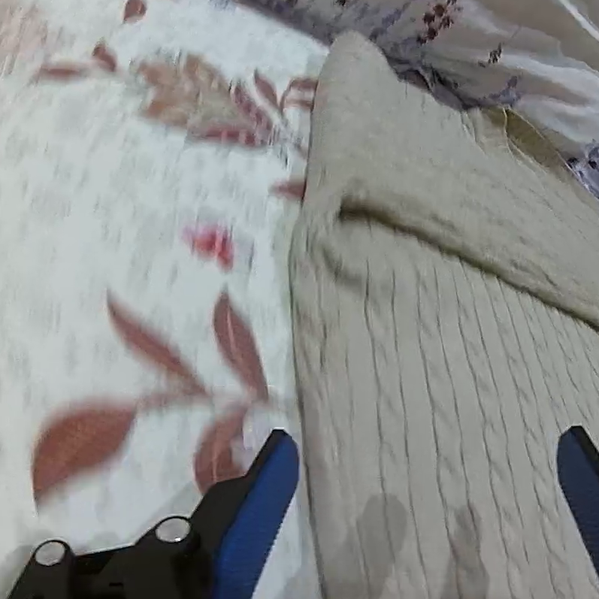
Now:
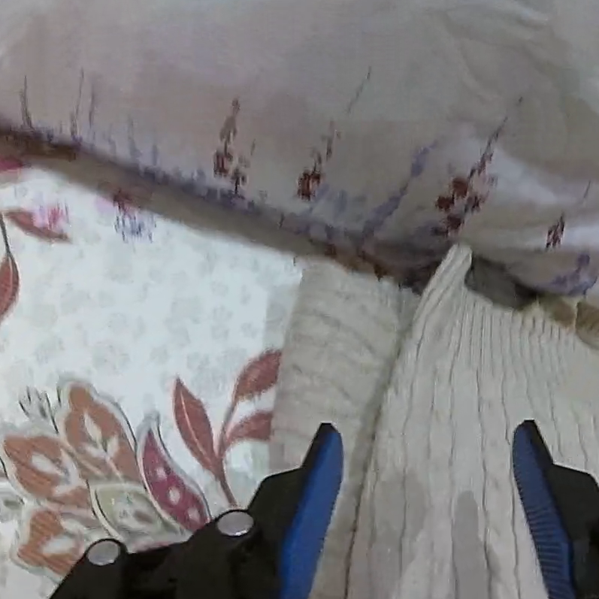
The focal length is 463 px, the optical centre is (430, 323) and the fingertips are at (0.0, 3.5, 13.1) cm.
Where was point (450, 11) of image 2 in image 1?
out of view
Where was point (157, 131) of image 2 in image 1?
out of view
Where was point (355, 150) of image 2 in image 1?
out of view
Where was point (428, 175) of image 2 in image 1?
out of view
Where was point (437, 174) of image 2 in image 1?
[427, 0]
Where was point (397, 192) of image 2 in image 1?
[401, 8]
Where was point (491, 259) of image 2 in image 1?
[448, 78]
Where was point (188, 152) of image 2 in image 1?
out of view
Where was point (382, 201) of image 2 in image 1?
[390, 13]
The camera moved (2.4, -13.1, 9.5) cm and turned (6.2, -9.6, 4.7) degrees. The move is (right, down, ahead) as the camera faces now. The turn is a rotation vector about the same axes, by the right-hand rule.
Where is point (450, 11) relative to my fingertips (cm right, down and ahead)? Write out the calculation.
Match in image 1: out of view, so can't triangulate
Depth: about 13.9 cm
Right of the camera: about 0.7 cm
Down from the camera: about -11.2 cm
Offset = (right, down, depth) - fingertips = (0.7, -11.2, 13.9) - (0.0, 3.5, 13.1) = (0.7, -14.7, 0.8) cm
Between the fingers? no
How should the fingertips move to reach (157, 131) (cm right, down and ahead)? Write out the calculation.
Match in image 1: out of view, so can't triangulate
Depth: about 15.9 cm
Right of the camera: about -11.6 cm
Down from the camera: about -8.1 cm
Offset = (right, down, depth) - fingertips = (-11.6, -8.1, 15.9) - (0.0, 3.5, 13.1) = (-11.6, -11.6, 2.8) cm
Between the fingers? no
